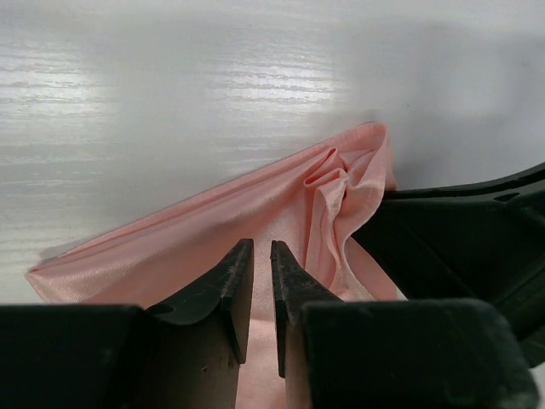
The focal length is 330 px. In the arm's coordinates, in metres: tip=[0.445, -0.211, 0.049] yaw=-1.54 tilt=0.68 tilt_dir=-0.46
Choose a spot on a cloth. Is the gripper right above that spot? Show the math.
Cloth: at (307, 200)
Going straight down, the gripper lands at: (245, 226)
Error right in the picture: about 0.034 m
Error up in the picture: about 0.010 m
Picture right, in the arm's axes = (cos(yaw), sin(yaw)) = (cos(-1.54), sin(-1.54)) = (0.031, -1.000)
Picture up, in the arm's axes = (-sin(yaw), cos(yaw)) = (1.000, 0.031)
Move = error right * picture right + error up * picture up = 0.034 * (0.031, -1.000) + 0.010 * (1.000, 0.031) = (0.011, -0.034) m
Target = tip + move = (0.445, -0.211) + (0.011, -0.034) = (0.456, -0.245) m
Distance to move = sqrt(0.011^2 + (-0.034)^2) = 0.036 m
Lined up (within 0.02 m)? 0.036 >= 0.02, so no
